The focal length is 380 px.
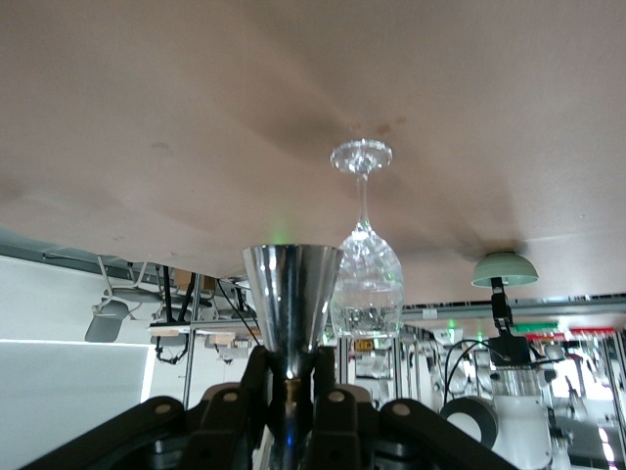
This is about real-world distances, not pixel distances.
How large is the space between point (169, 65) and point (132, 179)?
0.774ft

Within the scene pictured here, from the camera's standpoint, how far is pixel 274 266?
13.5 centimetres

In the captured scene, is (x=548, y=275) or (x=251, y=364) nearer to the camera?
(x=251, y=364)

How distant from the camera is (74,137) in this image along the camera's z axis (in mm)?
393

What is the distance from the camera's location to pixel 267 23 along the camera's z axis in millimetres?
258

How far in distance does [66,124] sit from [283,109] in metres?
0.22

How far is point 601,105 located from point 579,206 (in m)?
0.26

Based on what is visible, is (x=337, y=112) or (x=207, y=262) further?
(x=207, y=262)

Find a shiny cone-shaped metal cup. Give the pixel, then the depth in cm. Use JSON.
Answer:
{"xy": [290, 294], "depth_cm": 13.5}

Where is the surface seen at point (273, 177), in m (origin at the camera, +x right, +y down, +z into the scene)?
(-0.054, -0.078, 0.481)

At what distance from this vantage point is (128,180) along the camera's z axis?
49.0 centimetres

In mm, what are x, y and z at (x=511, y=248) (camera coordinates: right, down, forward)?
(395, 18, 764)

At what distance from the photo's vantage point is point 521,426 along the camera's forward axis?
2.287 ft

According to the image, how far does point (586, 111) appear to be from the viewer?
34.2 centimetres

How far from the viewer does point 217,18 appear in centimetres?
25.4

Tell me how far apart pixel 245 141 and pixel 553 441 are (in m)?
0.86

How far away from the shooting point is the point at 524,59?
0.933ft

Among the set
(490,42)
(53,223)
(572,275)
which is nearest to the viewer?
(490,42)
